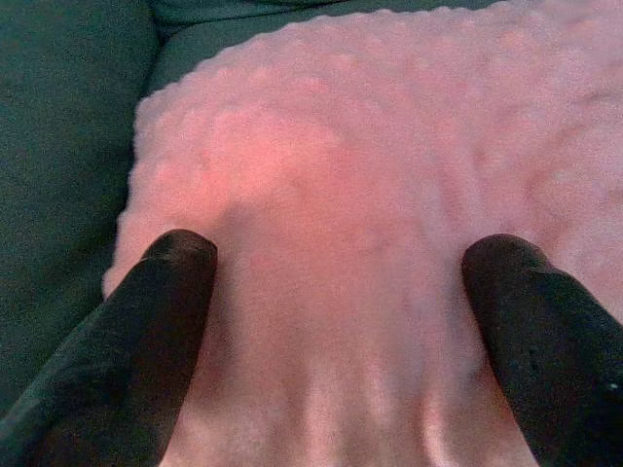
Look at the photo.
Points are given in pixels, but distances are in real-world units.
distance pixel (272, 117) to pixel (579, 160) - 8.8 centimetres
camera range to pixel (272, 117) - 11.0 centimetres
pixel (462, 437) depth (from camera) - 7.7 centimetres
